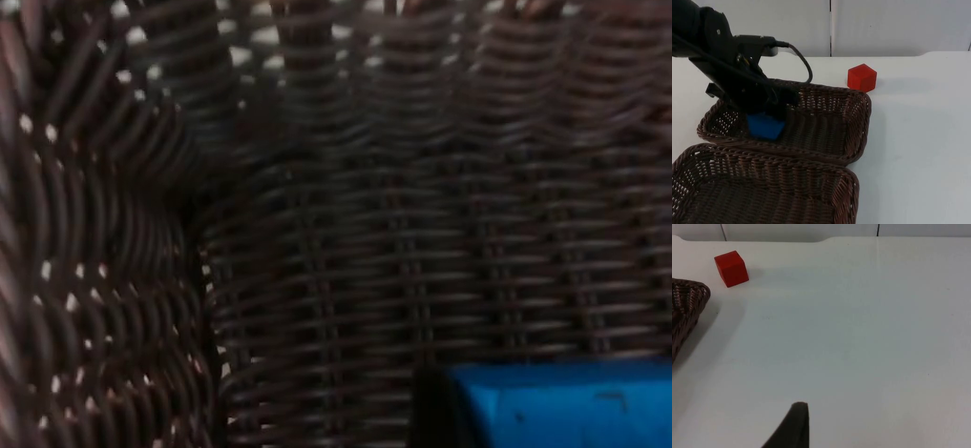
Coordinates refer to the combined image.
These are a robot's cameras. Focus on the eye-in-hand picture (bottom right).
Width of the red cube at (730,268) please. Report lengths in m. 0.054 m
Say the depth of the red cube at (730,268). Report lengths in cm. 58.0 cm
